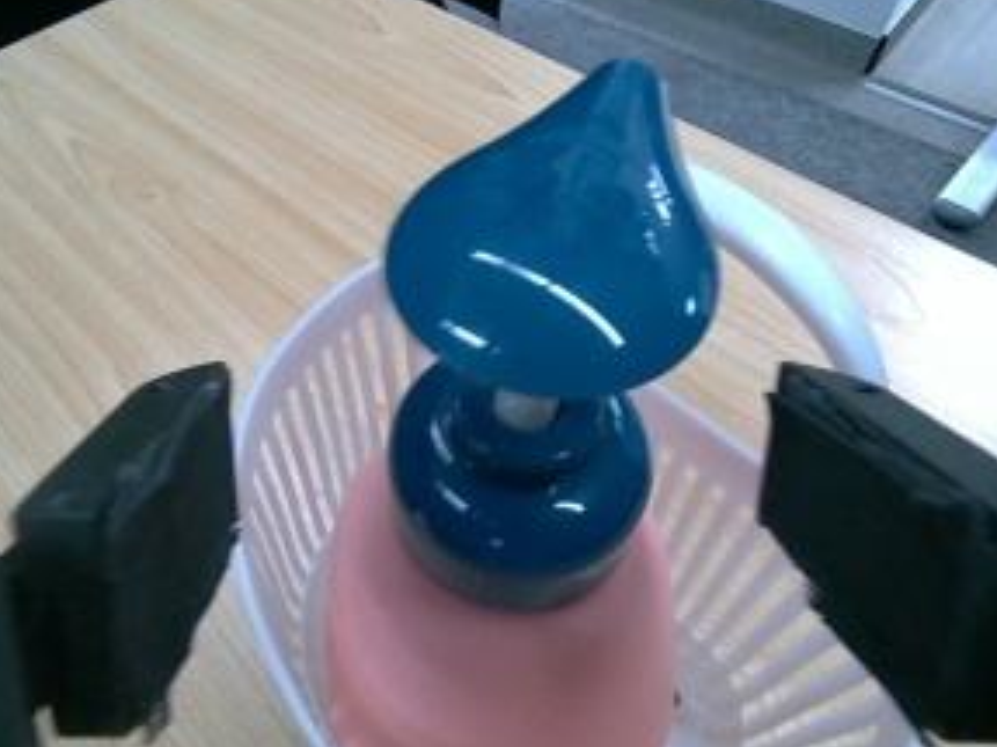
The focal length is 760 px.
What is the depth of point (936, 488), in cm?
6.6
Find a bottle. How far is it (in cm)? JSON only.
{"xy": [498, 564], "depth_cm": 10.0}
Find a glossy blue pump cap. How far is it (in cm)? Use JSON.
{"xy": [554, 265], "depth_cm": 6.3}
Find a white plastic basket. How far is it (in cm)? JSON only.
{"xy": [790, 717], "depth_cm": 16.7}
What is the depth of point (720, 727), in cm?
19.1
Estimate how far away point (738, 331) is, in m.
0.283
